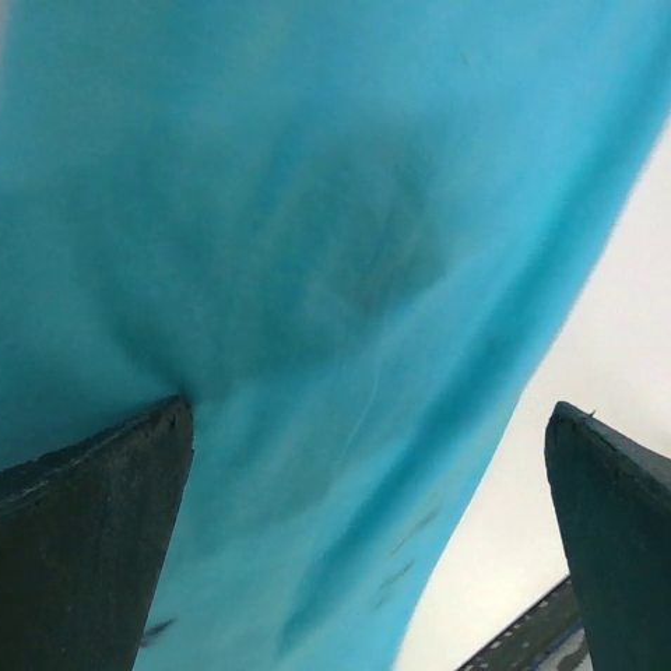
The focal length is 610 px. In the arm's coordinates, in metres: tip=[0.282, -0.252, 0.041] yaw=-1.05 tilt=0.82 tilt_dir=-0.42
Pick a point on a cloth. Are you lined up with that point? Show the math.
Cloth: pixel (299, 188)
Where the gripper would land if it went straight down: (308, 372)
Gap right in the image ≈ -0.001 m
Gap up in the image ≈ 0.050 m
Image right, in the arm's axes = (cos(yaw), sin(yaw)) = (cos(-1.05), sin(-1.05)) = (0.498, -0.867)
Image up, in the arm's axes = (-sin(yaw), cos(yaw)) = (0.867, 0.498)
Move = gap right × image right + gap up × image up = -0.001 × (0.498, -0.867) + 0.050 × (0.867, 0.498) = (0.043, 0.026) m
Goal = tip + move = (0.282, -0.252) + (0.043, 0.026) = (0.325, -0.226) m
Length of the move = √(0.043² + 0.026²) = 0.050 m
Lined up (within 0.02 m)? 0.050 ≥ 0.02, so no
